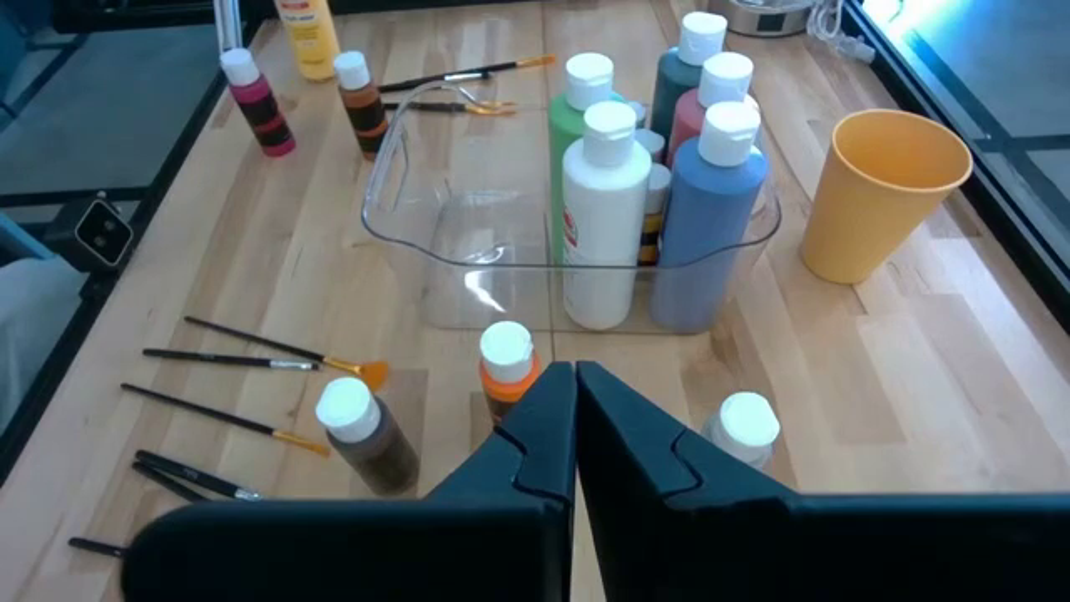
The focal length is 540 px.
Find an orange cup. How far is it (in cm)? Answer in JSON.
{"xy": [900, 159], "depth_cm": 37.3}
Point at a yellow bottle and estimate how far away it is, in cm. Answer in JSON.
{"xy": [313, 39], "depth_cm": 58.4}
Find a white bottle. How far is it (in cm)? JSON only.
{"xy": [607, 159], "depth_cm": 28.0}
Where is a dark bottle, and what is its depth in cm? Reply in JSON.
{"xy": [365, 435], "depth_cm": 26.7}
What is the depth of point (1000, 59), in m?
1.959
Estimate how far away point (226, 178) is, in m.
0.524
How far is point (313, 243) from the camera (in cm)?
46.6
